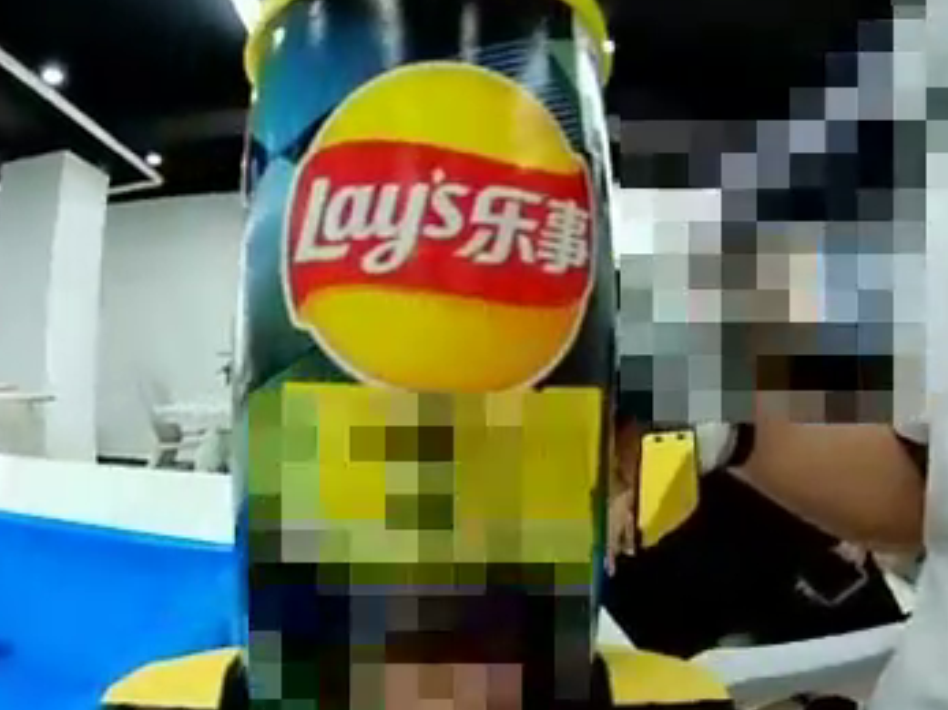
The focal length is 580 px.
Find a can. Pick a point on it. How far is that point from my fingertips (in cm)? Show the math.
Where the fingertips would meet: at (402, 603), depth ≈ 12.4 cm
Can: at (424, 350), depth ≈ 6.7 cm
Forward = object depth − fingertip depth = 6.7 − 12.4 = -5.7 cm
Right of the fingertips ≈ 0.4 cm
Down from the fingertips ≈ -5.4 cm
Total distance = √(forward² + right² + down²) = √((-5.7)² + 0.4² + (-5.4)²) = 7.9 cm
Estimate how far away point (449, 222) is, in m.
0.065
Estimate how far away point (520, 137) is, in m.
0.068
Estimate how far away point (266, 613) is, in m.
0.072
